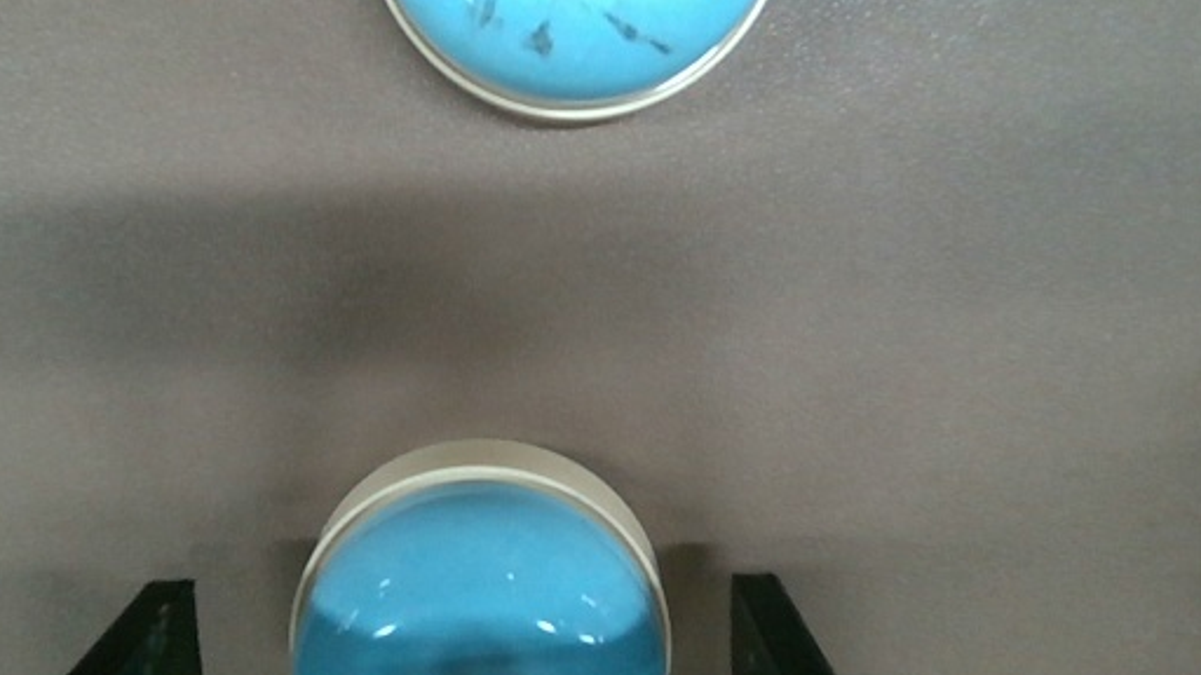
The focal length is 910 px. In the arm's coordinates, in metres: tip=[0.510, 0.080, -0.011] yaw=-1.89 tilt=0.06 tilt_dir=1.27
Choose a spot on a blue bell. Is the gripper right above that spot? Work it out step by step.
Blue bell: at (477, 638)
Going straight down, the gripper lands at: (464, 593)
Error right in the picture ≈ 0.006 m
Error up in the picture ≈ 0.014 m, after correcting for the viewing angle (in raw pixels, the point is below the landing spot)
Picture right, in the arm's axes = (cos(yaw), sin(yaw)) = (cos(-1.89), sin(-1.89)) = (-0.314, -0.949)
Picture up, in the arm's axes = (-sin(yaw), cos(yaw)) = (0.949, -0.314)
Move = error right × picture right + error up × picture up = 0.006 × (-0.314, -0.949) + 0.014 × (0.949, -0.314) = (0.011, -0.010) m
Goal = tip + move = (0.510, 0.080) + (0.011, -0.010) = (0.521, 0.070) m
Distance to move = √(0.011² + (-0.010)²) = 0.015 m
Lined up (within 0.02 m)? 0.015 < 0.02, so yes
